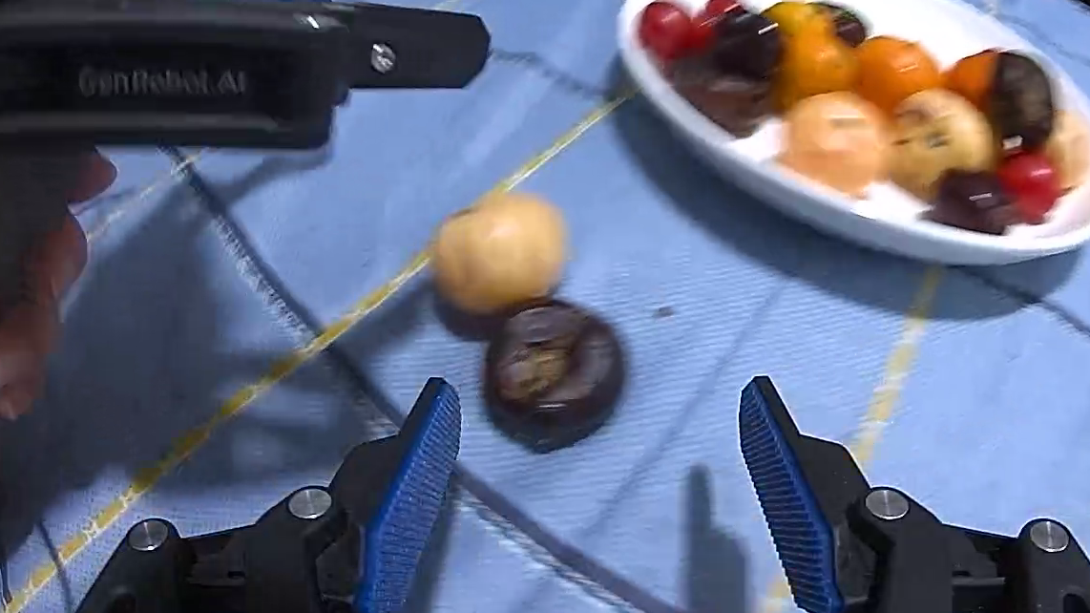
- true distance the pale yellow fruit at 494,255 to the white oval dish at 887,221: 11.7 cm
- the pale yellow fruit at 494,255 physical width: 4.1 cm
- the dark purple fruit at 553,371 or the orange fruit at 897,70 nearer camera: the dark purple fruit
